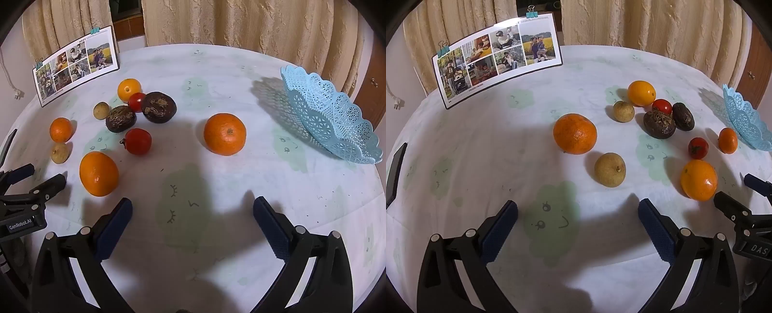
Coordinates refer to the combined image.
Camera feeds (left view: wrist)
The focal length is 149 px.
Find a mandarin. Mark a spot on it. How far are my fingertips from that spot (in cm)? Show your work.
Where the fingertips would meet: at (192, 199), depth ≈ 12.9 cm
Mandarin: at (225, 134), depth ≈ 12.0 cm
Forward = object depth - fingertip depth = 12.0 - 12.9 = -0.9 cm
Right of the fingertips ≈ 2.7 cm
Down from the fingertips ≈ -5.6 cm
Total distance = sqrt(forward^2 + right^2 + down^2) = sqrt((-0.9)^2 + 2.7^2 + (-5.6)^2) = 6.3 cm
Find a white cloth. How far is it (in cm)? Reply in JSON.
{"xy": [217, 72], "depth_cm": 26.0}
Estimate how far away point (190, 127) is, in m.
0.17
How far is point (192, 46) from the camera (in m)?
0.35
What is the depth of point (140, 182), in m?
0.13
